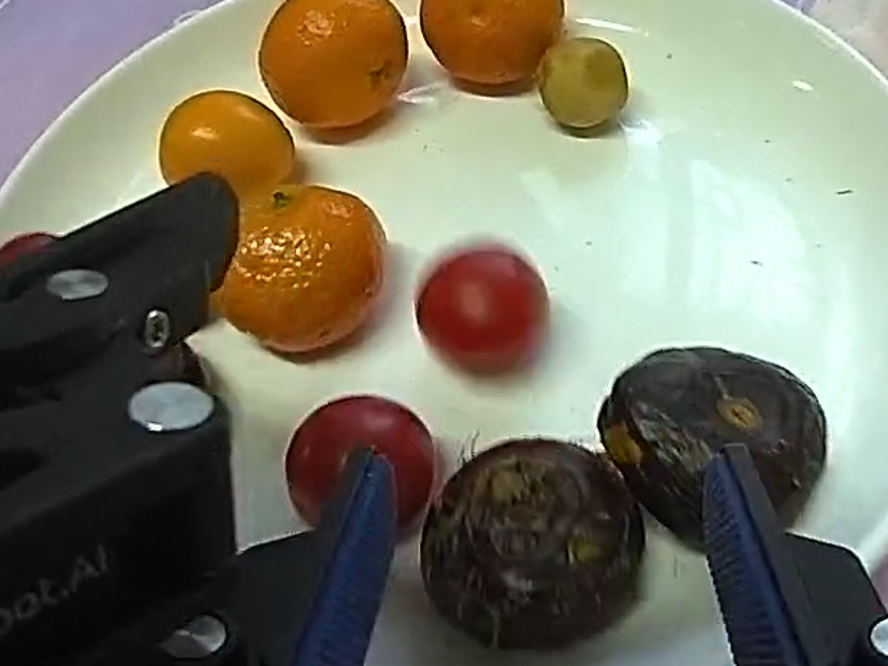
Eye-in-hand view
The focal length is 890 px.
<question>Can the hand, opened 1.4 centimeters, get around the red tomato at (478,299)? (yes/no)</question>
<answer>No</answer>
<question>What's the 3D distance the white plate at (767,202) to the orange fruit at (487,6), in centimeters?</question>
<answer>9.9 centimeters</answer>
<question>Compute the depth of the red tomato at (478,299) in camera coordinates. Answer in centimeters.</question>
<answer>19.3 centimeters</answer>
